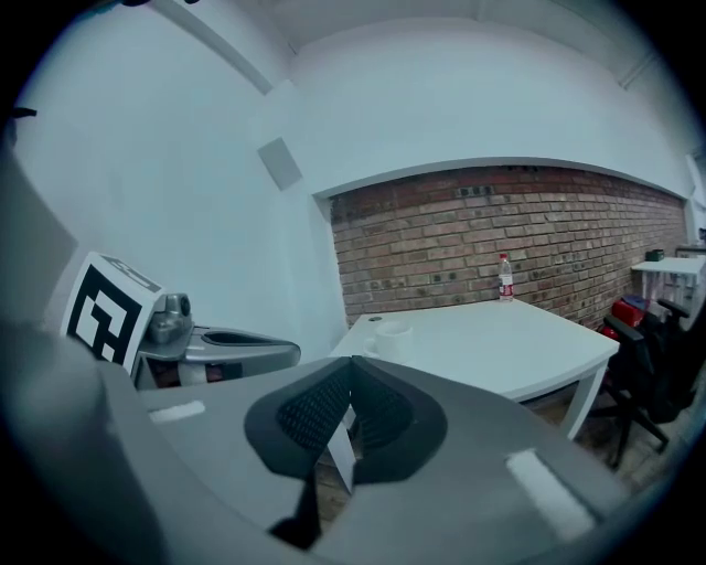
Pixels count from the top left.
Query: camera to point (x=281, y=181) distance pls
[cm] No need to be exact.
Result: It's about 75 cm away.
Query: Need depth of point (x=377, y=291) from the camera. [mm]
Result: 883 mm.
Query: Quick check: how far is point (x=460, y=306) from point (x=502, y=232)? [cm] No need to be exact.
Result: Straight line: 44 cm.
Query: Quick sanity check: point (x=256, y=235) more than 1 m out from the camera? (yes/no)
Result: No
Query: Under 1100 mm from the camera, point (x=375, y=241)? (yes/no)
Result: Yes
